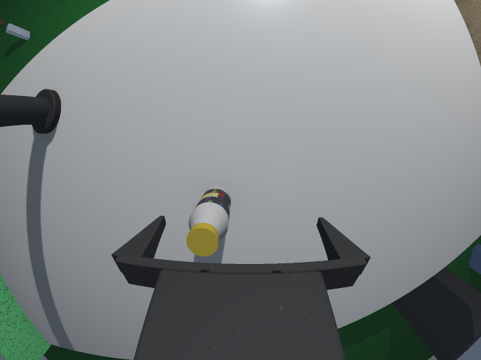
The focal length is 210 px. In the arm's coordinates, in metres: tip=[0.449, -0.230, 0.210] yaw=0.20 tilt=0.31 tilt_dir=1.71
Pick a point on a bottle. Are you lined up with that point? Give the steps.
Bottle: pixel (209, 221)
Spot straight below the gripper: (239, 177)
Error right in the image ≈ -0.030 m
Error up in the image ≈ -0.023 m
Image right, in the arm's axes = (cos(yaw), sin(yaw)) = (cos(0.20), sin(0.20)) = (0.980, 0.199)
Image up, in the arm's axes = (-sin(yaw), cos(yaw)) = (-0.199, 0.980)
Move = error right × image right + error up × image up = -0.030 × (0.980, 0.199) + (-0.023) × (-0.199, 0.980) = (-0.025, -0.029) m
Goal = tip + move = (0.449, -0.230) + (-0.025, -0.029) = (0.424, -0.259) m
Distance to move = √((-0.025)² + (-0.029)²) = 0.038 m
Lined up (within 0.02 m)? 0.038 ≥ 0.02, so no
